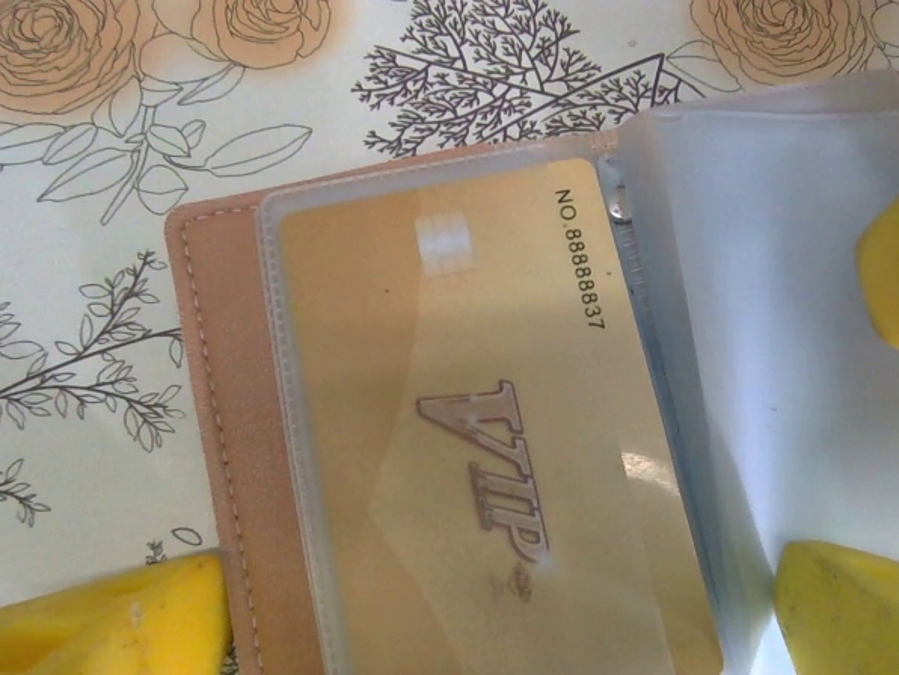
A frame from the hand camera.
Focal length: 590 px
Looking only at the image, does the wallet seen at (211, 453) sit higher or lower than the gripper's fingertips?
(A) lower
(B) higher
(B)
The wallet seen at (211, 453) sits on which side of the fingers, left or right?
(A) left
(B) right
(A)
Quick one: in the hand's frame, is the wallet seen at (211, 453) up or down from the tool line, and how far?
Up 16 millimeters
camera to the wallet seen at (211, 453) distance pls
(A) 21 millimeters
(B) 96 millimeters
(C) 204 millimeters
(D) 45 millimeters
(B)
